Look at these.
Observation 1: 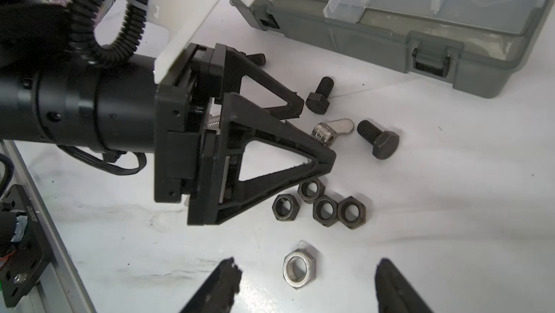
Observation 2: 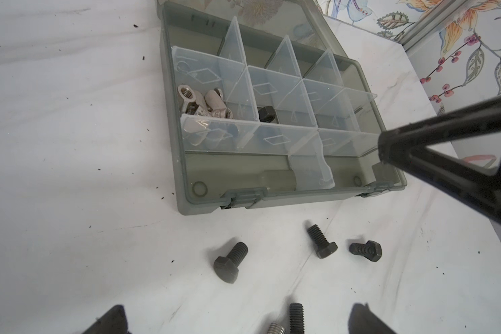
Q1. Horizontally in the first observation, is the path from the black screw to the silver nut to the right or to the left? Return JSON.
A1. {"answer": "left"}

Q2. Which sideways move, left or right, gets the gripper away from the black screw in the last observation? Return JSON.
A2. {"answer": "left"}

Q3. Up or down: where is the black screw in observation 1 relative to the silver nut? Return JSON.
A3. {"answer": "up"}

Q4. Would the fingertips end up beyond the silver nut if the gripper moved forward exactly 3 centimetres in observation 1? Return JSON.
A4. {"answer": false}

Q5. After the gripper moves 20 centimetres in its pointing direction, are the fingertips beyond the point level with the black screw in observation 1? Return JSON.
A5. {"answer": true}

